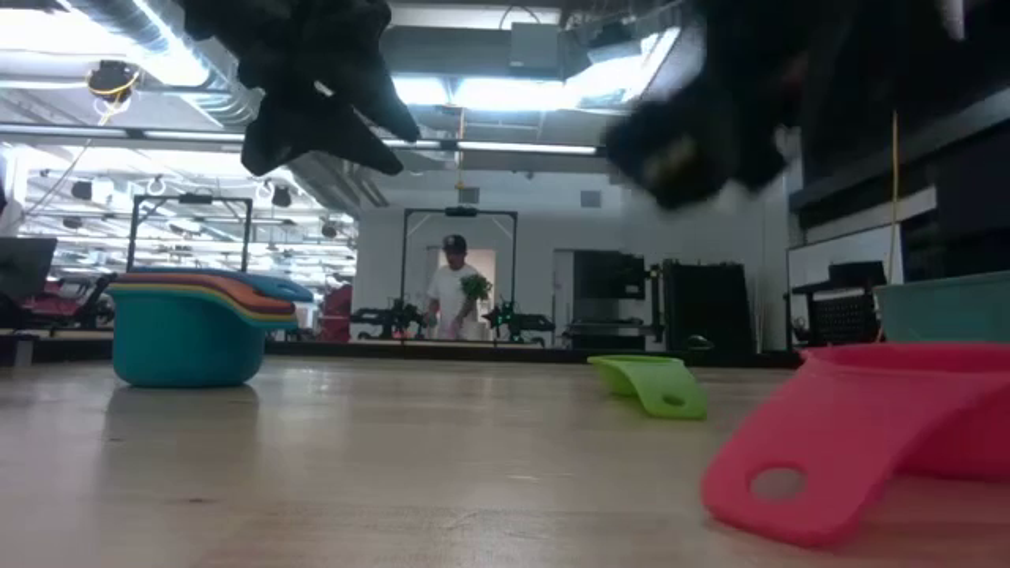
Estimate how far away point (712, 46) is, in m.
0.234
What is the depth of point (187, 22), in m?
0.303
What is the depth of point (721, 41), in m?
0.231
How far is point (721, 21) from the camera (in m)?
0.231
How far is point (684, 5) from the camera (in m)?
0.227
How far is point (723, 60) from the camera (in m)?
0.236
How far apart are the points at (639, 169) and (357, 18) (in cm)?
17.7
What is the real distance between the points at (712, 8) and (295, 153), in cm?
29.4
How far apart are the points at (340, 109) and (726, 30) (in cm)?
23.0
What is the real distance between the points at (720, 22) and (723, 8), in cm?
0.7
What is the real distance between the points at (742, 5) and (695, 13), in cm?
1.9
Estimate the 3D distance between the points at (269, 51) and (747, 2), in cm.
25.9
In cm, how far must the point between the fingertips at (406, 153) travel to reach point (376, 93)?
3.9
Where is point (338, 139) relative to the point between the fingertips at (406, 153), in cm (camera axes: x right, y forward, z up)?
-4.2, -0.1, 0.9
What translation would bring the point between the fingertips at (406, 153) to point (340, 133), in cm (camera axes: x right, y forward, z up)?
-4.2, 0.3, 1.4
